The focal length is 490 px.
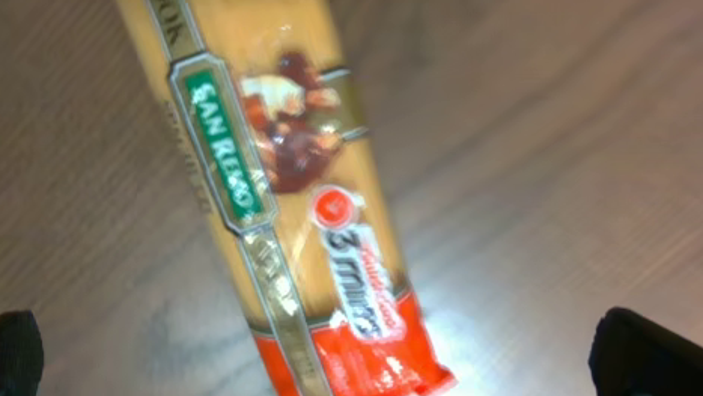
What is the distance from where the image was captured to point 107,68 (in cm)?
22.0

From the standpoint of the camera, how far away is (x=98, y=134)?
0.23 metres

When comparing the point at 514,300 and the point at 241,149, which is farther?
the point at 514,300

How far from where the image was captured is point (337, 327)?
0.739 ft

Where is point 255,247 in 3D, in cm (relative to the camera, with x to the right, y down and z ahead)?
(-4.3, 2.2, 21.8)

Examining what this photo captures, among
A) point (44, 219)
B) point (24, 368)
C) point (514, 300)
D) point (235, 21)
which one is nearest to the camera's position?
point (24, 368)

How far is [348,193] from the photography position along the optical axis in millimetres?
216

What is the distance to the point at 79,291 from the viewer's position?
24.2 centimetres

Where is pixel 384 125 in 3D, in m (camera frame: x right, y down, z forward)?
(0.016, -0.036, 0.244)

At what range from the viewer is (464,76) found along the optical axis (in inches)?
9.57

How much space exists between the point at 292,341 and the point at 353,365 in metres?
0.03

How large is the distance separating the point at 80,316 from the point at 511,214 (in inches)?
9.07

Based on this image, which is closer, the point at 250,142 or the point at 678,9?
the point at 250,142

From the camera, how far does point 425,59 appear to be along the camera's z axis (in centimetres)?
23.8

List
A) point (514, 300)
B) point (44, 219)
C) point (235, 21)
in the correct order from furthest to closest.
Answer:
point (514, 300) → point (44, 219) → point (235, 21)

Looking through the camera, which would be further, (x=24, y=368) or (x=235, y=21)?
(x=235, y=21)

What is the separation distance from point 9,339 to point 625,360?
0.11 meters

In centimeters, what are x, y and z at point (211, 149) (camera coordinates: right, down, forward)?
(-6.0, -2.1, 20.6)

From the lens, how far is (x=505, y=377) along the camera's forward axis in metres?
0.29

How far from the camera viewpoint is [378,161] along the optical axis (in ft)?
0.81

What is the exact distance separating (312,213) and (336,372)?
3.03 inches

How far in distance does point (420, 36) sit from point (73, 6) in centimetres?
16.2

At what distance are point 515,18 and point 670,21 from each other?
0.270 ft
